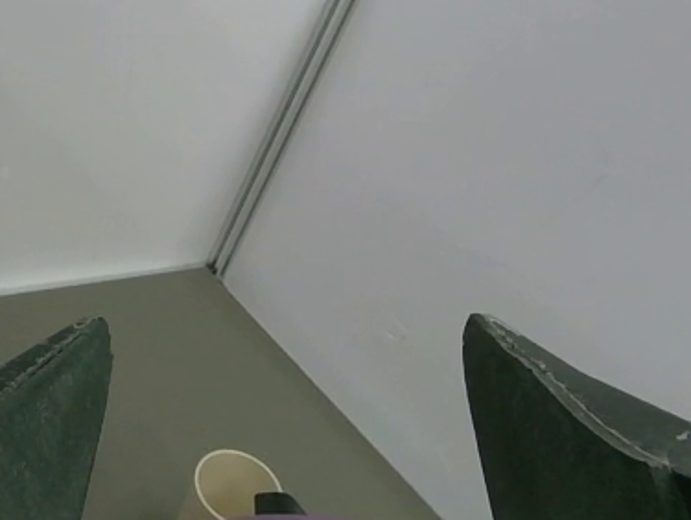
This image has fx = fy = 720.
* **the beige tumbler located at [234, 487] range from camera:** 0.706 metres
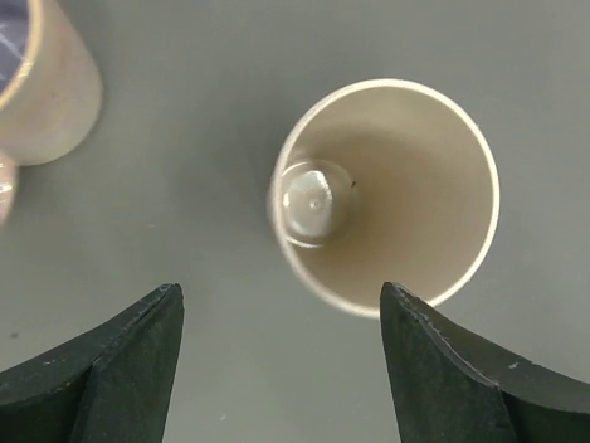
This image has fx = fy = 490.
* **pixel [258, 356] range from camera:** 0.300 metres
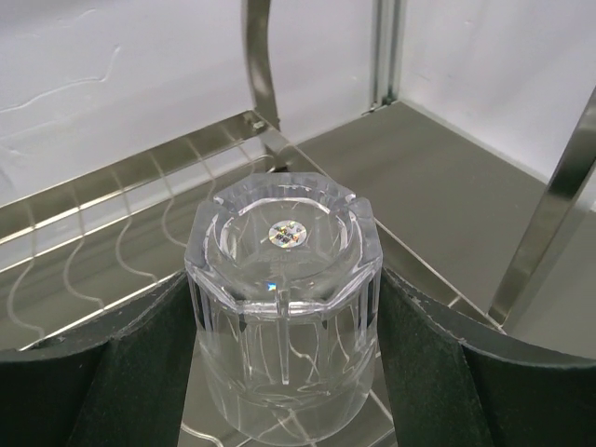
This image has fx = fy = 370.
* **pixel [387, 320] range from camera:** 0.127 metres
